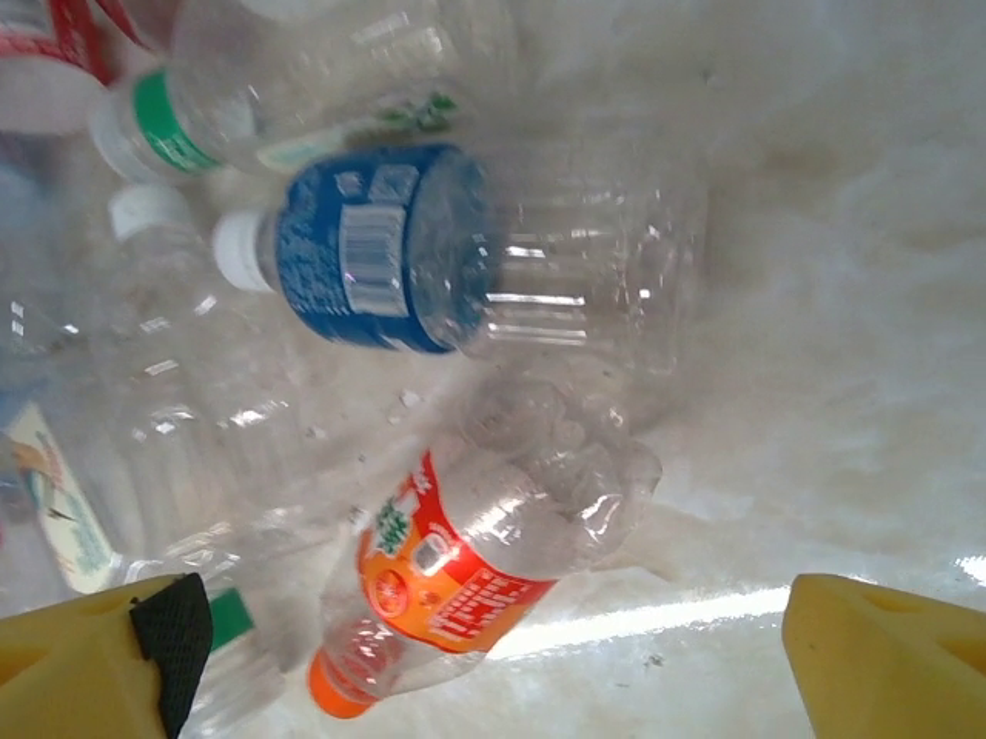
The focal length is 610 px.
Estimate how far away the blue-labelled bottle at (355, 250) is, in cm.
17.9
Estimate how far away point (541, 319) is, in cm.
21.3
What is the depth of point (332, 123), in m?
0.197
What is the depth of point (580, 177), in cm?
20.4
